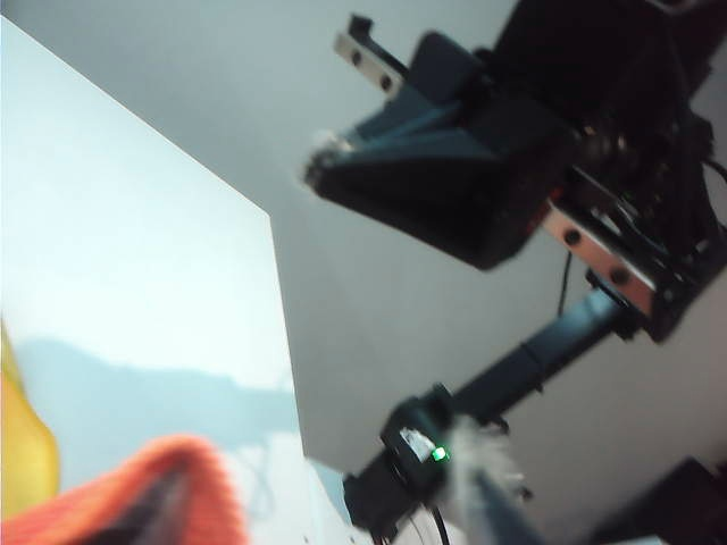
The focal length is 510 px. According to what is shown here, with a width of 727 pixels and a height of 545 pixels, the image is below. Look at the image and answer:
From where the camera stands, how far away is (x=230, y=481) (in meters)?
0.399

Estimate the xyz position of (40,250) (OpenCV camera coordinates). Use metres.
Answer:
(-0.285, -0.020, 0.443)

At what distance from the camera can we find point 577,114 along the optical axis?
0.181m

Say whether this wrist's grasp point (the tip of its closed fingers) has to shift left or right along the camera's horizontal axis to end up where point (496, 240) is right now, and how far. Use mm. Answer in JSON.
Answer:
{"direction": "right", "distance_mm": 54}

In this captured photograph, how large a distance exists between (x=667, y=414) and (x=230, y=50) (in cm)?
168.6

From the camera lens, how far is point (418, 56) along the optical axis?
0.178 meters

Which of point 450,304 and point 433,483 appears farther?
point 450,304

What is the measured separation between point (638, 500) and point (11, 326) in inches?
84.44

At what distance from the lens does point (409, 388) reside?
1.545m

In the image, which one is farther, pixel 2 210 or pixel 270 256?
pixel 270 256

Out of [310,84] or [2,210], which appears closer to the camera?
[2,210]

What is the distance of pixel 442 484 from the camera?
44.7cm

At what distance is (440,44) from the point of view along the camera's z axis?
174mm

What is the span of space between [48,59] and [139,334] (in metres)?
0.578

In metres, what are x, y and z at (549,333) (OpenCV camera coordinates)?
(0.174, 0.059, 0.511)

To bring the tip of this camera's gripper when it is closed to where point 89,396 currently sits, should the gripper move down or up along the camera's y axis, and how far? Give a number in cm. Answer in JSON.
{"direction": "down", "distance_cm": 4.8}

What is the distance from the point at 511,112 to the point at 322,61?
1.004 m

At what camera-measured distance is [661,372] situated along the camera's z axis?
63.23 inches

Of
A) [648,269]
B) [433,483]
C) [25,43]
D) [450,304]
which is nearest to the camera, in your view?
[648,269]

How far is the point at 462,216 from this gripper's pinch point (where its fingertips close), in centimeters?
11.0

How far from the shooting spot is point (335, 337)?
55.94 inches

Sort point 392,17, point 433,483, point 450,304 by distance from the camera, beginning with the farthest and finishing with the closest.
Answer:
point 450,304, point 392,17, point 433,483

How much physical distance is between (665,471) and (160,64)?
6.647ft

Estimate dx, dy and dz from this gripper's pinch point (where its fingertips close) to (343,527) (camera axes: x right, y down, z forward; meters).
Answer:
(-0.017, 0.186, 0.363)

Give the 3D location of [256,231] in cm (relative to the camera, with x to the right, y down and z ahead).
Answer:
(-20.0, -7.3, 88.0)

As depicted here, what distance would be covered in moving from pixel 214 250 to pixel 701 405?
1.713 metres

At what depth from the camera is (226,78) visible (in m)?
1.067
